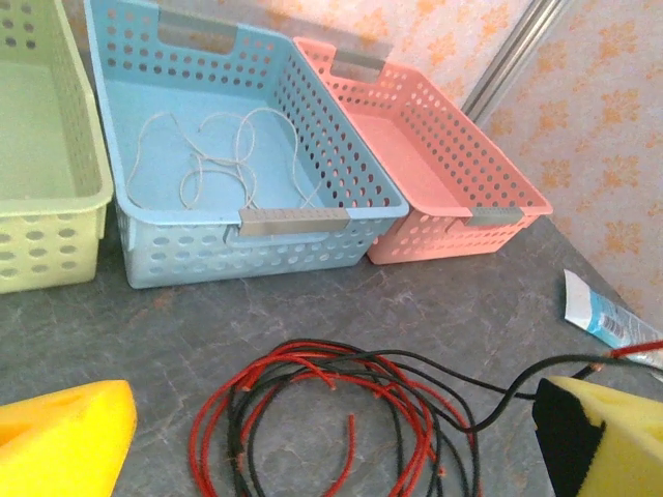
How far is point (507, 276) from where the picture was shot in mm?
463

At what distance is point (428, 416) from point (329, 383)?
0.250 feet

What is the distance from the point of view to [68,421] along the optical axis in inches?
2.92

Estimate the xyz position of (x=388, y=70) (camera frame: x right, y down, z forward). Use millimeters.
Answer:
(86, -245, 557)

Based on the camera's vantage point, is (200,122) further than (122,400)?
Yes

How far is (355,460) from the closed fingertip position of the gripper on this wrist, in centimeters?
19.3

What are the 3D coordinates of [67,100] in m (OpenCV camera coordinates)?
(-0.204, -0.117, 0.318)

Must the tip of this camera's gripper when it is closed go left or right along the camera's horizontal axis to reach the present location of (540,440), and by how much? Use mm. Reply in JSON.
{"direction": "right", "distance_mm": 48}

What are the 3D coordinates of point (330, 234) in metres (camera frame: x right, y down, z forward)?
(0.003, -0.011, 0.310)

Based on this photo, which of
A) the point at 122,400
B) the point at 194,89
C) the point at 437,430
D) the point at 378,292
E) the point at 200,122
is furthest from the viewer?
the point at 194,89

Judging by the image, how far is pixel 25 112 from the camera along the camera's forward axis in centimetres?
34.4

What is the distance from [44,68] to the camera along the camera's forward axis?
385 millimetres

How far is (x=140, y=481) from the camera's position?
8.19 inches

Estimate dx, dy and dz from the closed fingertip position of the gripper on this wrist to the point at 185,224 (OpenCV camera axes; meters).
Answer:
(-0.079, -0.049, 0.131)

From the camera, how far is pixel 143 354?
252 mm

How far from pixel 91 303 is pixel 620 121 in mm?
693

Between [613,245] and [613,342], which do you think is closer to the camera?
[613,342]

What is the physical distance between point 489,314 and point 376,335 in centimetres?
14.3

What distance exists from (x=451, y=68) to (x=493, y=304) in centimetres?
45.7

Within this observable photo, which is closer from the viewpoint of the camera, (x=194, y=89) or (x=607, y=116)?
(x=194, y=89)

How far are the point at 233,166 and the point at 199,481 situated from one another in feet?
0.918

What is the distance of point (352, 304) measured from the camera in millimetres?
345

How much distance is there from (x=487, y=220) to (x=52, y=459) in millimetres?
359

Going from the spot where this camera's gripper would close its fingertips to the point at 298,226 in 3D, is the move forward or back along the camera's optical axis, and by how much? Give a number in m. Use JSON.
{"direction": "forward", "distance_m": 0.172}

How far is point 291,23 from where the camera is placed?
1.725ft

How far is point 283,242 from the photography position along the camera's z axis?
29.0cm

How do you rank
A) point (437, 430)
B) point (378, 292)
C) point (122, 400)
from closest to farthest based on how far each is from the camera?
point (122, 400) < point (437, 430) < point (378, 292)
